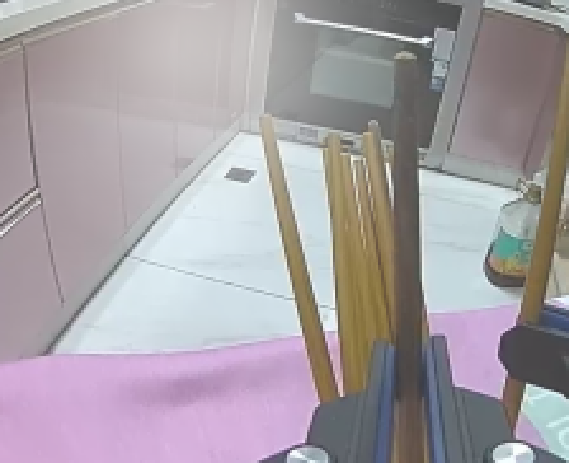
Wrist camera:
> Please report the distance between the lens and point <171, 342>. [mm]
1319 mm
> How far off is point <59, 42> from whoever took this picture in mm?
988 mm
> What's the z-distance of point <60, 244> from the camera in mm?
1193 mm
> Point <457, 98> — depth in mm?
2010 mm
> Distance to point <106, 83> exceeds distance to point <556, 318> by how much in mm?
1080 mm
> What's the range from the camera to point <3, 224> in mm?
964 mm
